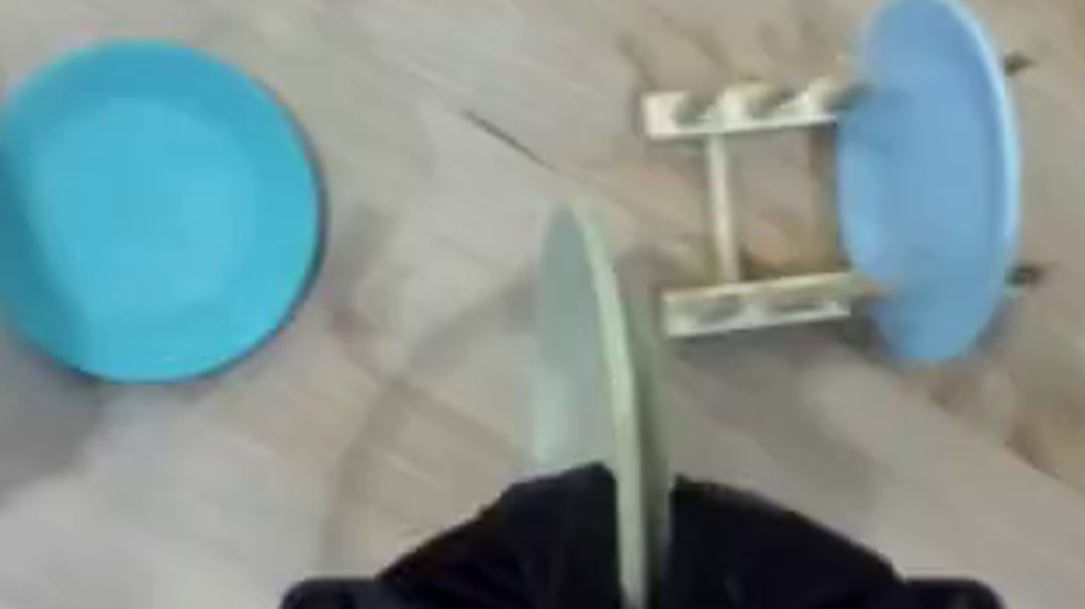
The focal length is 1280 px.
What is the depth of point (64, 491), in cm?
44.2
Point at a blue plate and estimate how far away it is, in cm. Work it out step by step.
Pixel: (141, 194)
Opposite edges: (145, 43), (145, 379)
Span in pixels = 379 − 43 = 336 px
Physical span ≈ 11.3 cm
Depth = focal length × physical span / span in pixels = 1280 × 11.3 / 336 = 43.0 cm
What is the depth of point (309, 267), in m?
0.44
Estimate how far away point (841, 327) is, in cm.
46.3
